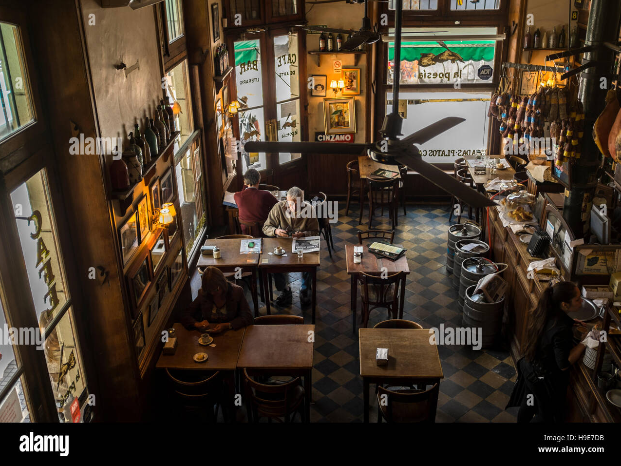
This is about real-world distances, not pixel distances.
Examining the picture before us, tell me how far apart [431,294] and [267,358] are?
3.65 metres

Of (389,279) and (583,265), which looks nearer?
(583,265)

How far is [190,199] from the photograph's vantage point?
821cm

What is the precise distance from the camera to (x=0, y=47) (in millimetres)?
3559

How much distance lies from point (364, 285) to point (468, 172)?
4494mm

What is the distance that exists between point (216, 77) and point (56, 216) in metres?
4.79

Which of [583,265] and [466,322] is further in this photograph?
[466,322]

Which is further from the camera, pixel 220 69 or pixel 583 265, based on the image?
pixel 220 69

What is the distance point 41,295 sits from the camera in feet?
13.3

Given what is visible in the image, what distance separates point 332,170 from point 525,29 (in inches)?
175

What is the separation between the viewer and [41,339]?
3.88 metres

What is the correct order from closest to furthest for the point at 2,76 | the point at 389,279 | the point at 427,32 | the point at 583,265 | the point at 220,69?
1. the point at 2,76
2. the point at 583,265
3. the point at 389,279
4. the point at 220,69
5. the point at 427,32

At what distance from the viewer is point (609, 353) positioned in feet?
15.7

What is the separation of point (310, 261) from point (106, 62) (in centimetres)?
374

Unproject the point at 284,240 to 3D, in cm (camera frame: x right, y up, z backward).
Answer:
(-36, -11, -797)

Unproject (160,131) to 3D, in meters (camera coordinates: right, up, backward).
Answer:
(-1.48, 1.01, -5.64)

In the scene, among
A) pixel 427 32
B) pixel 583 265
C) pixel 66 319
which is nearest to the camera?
pixel 66 319

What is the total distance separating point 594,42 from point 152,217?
455 cm

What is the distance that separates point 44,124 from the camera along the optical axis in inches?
159

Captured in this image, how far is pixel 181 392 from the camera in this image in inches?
224

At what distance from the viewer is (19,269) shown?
11.8ft

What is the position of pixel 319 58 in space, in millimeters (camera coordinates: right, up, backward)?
(181, 3408, -11109)

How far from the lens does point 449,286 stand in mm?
8706
